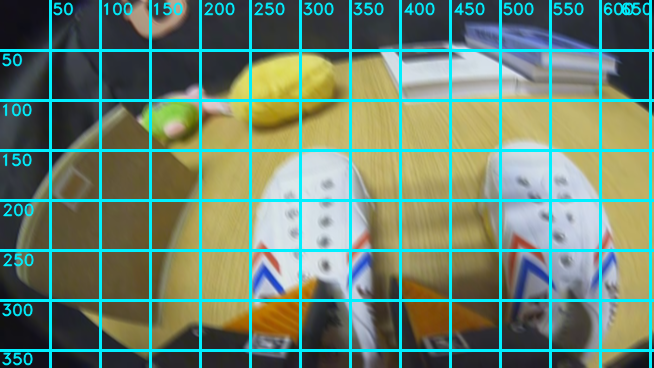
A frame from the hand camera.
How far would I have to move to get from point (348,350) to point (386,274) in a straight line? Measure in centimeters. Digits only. 6.0
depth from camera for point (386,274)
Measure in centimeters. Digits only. 13.6
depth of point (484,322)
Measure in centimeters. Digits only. 6.8
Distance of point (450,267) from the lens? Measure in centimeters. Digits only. 12.5
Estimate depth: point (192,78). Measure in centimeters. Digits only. 51.1
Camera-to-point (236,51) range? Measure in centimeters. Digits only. 45.8
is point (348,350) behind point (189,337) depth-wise Yes
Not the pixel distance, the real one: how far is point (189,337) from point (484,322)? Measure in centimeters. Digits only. 12.8
